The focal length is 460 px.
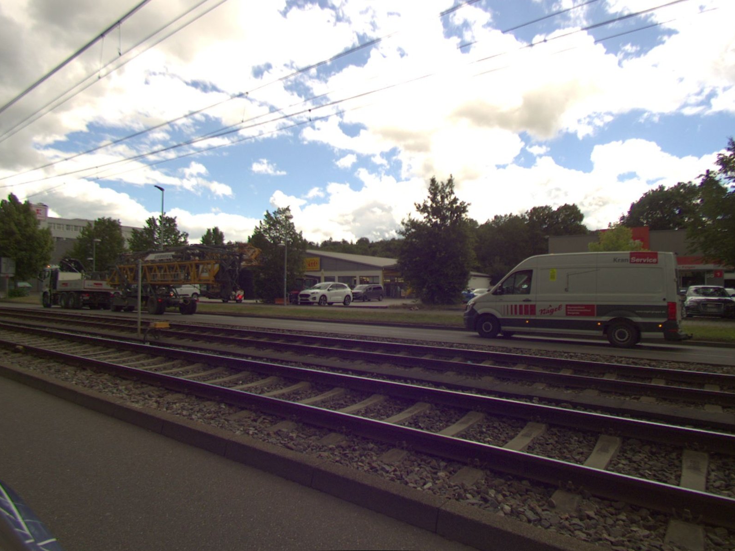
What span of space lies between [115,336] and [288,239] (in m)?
23.3

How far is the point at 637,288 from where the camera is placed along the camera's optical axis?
1162 centimetres

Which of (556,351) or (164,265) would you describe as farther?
(164,265)

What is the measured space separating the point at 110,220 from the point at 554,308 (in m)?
54.7

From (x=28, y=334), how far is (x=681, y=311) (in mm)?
17531

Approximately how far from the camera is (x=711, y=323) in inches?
422

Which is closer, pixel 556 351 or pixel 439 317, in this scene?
pixel 556 351

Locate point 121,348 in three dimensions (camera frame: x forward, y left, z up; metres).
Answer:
(10.02, 5.32, -1.54)

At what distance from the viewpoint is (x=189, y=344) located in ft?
33.7

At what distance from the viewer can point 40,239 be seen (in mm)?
53782

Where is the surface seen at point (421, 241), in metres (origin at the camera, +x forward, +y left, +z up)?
(25.68, -3.06, 1.87)

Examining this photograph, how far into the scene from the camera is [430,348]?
9451 millimetres

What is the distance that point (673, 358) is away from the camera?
938cm

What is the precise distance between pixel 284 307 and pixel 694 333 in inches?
952

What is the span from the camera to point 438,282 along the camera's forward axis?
25628mm

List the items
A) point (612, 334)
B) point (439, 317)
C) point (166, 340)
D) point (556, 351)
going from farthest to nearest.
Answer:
point (439, 317), point (612, 334), point (166, 340), point (556, 351)

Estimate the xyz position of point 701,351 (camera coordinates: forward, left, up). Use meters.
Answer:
(11.30, -8.29, -1.84)

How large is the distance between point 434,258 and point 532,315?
1432cm

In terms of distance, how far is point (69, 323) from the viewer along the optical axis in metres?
16.8

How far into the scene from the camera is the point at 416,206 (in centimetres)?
2686

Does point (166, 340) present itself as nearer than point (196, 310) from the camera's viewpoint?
Yes

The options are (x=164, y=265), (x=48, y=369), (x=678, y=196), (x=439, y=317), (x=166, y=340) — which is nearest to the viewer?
(x=48, y=369)

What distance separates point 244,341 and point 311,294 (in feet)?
61.2
